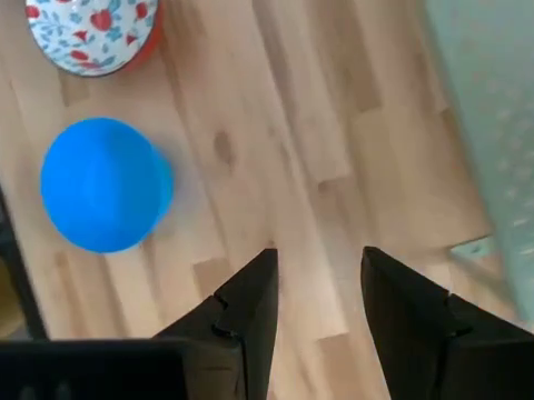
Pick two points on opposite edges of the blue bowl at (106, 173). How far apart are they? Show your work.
Actual size ≈ 11.6 cm
Edge pixels: (61, 234), (144, 137)
Apparent size = sqrt((144 - 61)^2 + (234 - 137)^2) = 128 px
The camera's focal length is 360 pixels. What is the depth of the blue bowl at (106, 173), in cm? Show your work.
Distance = focal length * actual size / apparent size = 360 * 11.6 / 128 = 32.6 cm
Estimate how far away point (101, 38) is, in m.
0.344
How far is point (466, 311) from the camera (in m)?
0.066
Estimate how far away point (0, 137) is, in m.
0.379
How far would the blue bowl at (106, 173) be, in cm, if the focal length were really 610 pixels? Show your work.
Distance = focal length * actual size / apparent size = 610 * 11.6 / 128 = 55.3 cm
